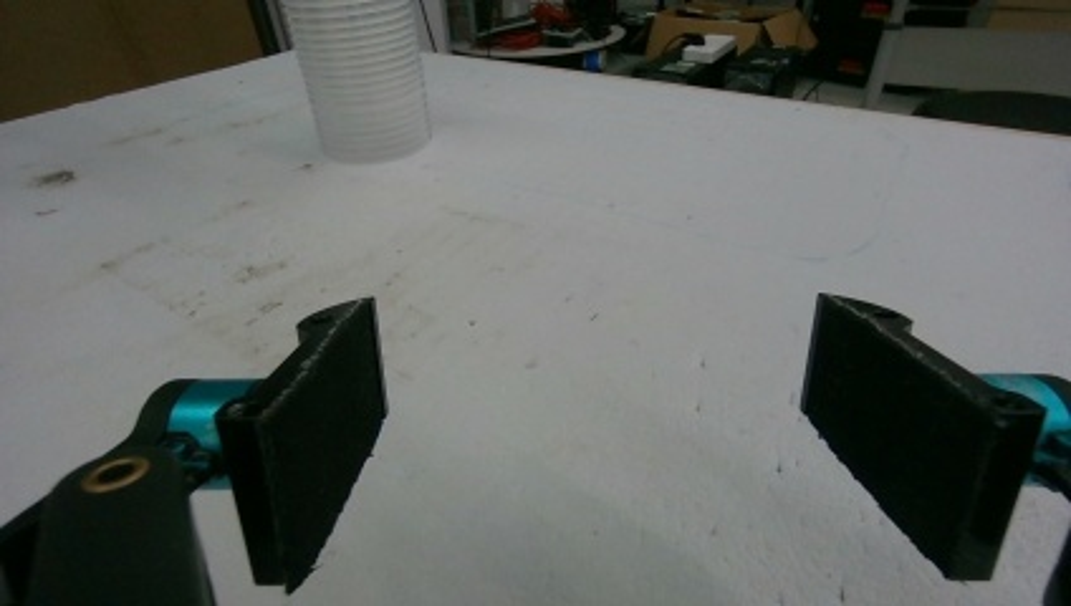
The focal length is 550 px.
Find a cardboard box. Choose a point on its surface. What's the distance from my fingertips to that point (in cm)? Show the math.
Where the fingertips would meet: pixel (578, 334), depth ≈ 11.2 cm
Cardboard box: pixel (774, 26), depth ≈ 202.7 cm
Ahead = object depth − fingertip depth = 202.7 − 11.2 = 191.5 cm
Right of the fingertips ≈ 88.1 cm
Down from the fingertips ≈ -103.2 cm
Distance = √(ahead² + right² + down²) = √(191.5² + 88.1² + (-103.2)²) = 234.7 cm
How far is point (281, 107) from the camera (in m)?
0.43
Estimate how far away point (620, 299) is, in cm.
21.1
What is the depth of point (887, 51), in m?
1.47
